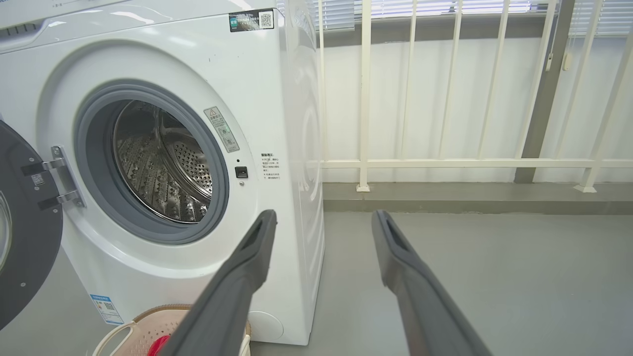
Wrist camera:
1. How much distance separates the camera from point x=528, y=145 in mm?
Point x=528, y=145 lies at roughly 1154 mm from the camera.
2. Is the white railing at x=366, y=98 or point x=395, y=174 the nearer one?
Measured from the camera, the closer of the white railing at x=366, y=98 and point x=395, y=174 is the white railing at x=366, y=98.
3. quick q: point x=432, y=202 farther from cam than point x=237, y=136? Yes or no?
yes
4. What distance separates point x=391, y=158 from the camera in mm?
In camera coordinates, point x=391, y=158 has a depth of 1282 mm.
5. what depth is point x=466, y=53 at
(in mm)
Along the camera's viewing axis, point x=466, y=53 is 1083 mm out.
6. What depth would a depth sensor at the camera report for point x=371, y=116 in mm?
The z-distance from the camera to point x=371, y=116 is 1221 mm.
